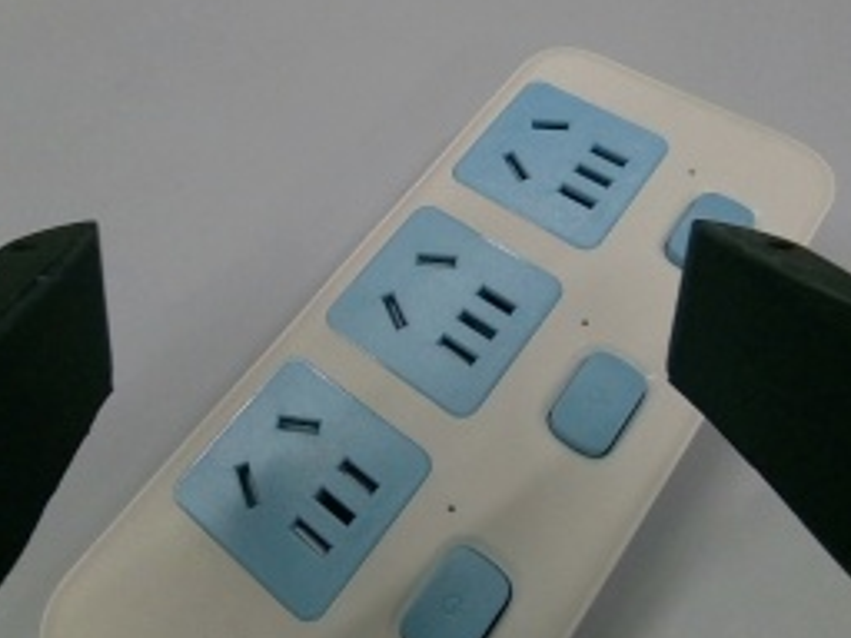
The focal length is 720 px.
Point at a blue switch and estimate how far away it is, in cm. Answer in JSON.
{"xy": [590, 417], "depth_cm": 12.4}
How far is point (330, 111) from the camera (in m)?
0.21
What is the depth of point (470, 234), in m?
0.15
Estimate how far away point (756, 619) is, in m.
0.13
